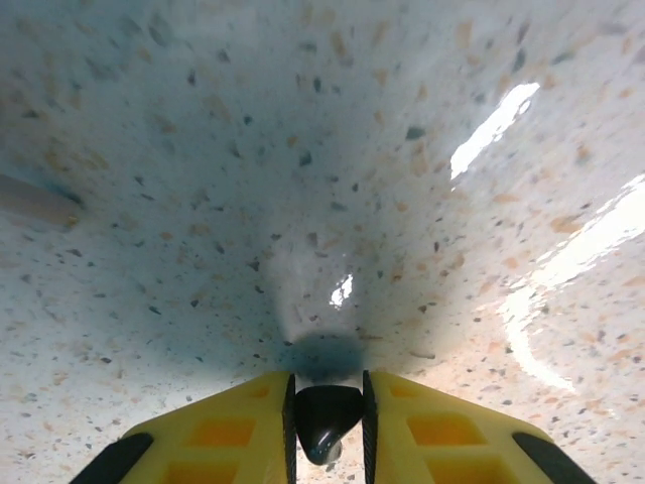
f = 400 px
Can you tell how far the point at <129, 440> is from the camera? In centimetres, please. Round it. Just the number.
6
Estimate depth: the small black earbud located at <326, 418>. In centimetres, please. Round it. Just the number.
9
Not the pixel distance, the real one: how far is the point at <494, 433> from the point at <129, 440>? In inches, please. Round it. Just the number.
2
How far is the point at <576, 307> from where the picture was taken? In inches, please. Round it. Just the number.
3
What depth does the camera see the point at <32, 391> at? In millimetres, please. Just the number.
98
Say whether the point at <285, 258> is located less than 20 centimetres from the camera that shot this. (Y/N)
Y.
